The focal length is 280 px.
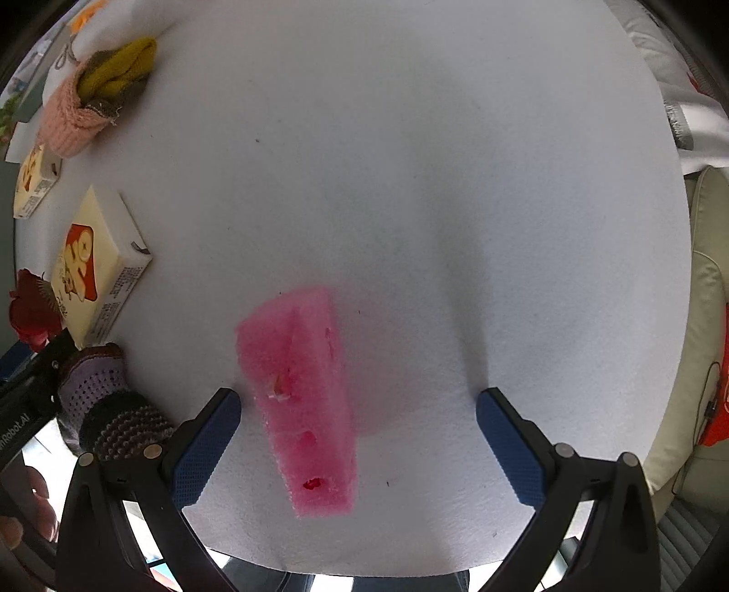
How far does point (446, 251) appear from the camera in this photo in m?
0.117

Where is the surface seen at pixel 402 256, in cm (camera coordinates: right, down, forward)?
(1.9, -2.3, 11.8)

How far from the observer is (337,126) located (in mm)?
109

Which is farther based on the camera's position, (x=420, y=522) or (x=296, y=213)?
(x=420, y=522)

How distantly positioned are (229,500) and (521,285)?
0.716 ft

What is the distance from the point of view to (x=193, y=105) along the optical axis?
106 millimetres

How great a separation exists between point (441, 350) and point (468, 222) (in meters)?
0.059

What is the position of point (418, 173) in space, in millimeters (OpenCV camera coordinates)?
(26, -60, 111)

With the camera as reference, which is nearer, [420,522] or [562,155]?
[562,155]

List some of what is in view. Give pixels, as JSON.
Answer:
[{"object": "pink sponge block", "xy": [303, 401]}]

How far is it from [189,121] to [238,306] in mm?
110

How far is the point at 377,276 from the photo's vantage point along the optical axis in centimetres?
11.9

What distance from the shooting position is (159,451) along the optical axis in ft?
0.207

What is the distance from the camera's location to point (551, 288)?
4.62 inches

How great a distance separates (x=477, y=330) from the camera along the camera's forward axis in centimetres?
12.2

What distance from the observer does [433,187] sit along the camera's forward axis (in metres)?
0.112

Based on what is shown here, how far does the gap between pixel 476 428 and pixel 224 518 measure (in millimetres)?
186
